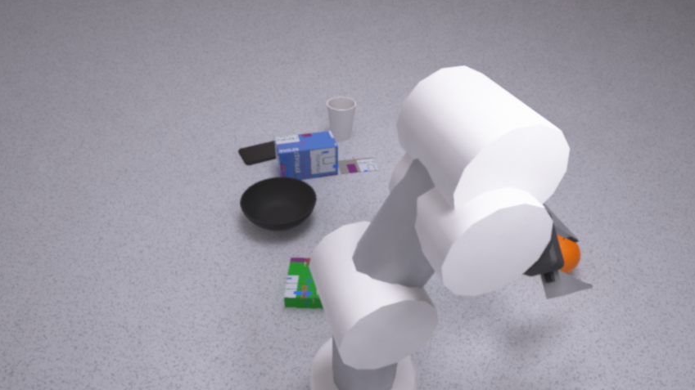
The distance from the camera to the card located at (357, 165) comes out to 1.027 m.
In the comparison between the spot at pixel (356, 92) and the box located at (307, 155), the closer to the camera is the box located at (307, 155).
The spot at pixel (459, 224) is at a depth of 0.357 m.
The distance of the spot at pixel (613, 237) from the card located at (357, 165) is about 0.537 m.
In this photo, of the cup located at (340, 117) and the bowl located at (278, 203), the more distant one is the cup.
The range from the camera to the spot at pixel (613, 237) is 0.854 m.
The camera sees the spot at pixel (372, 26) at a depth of 1.825 m.
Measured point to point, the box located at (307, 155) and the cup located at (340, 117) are 0.169 m apart.
